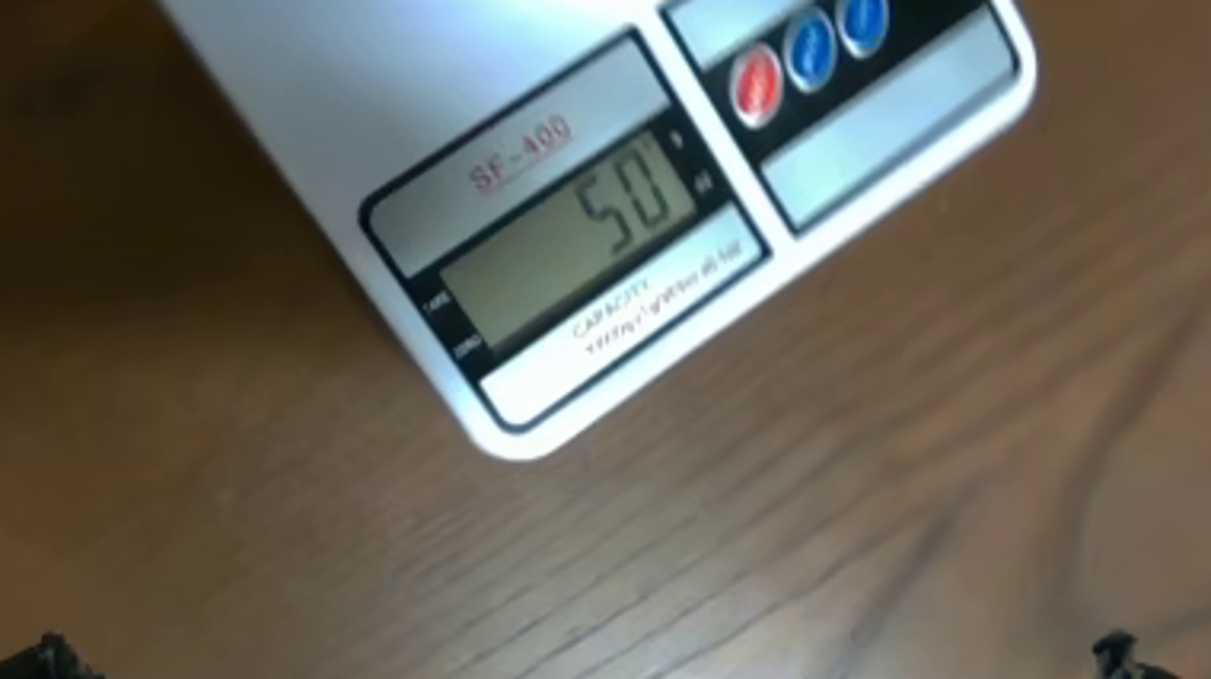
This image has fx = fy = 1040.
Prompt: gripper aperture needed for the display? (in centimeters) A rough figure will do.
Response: 2

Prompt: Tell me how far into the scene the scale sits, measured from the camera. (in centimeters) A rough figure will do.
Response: 21

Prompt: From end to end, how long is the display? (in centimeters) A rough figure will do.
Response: 5

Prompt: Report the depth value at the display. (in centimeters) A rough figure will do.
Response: 21

